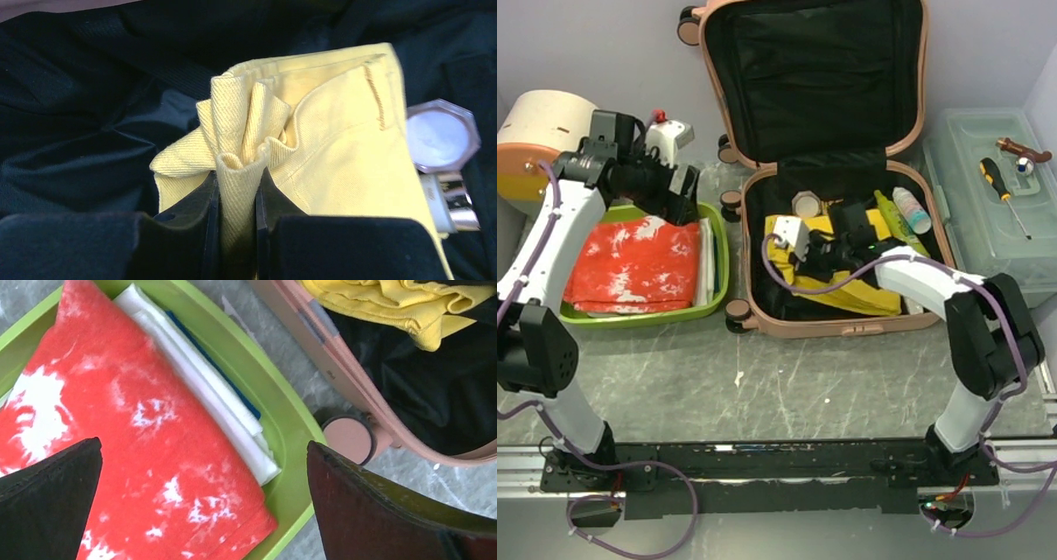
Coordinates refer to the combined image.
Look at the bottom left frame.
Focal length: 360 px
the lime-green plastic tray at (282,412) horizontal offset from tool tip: right by 6.5 cm
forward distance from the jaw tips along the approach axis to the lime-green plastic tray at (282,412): 12.3 cm
